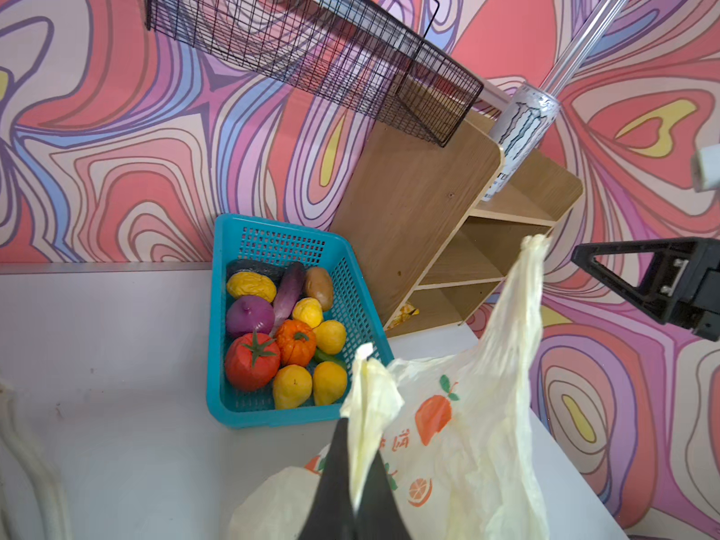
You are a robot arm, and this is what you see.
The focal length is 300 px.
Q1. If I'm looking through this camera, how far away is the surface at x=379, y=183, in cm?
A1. around 57.0 centimeters

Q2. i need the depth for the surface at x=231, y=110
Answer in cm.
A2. around 45.5 centimeters

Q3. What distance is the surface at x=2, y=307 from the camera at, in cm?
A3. around 37.9 centimeters

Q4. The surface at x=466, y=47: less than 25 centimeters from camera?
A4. no

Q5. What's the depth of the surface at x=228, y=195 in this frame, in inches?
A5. around 21.2 inches

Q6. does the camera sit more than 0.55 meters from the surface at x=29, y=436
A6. no

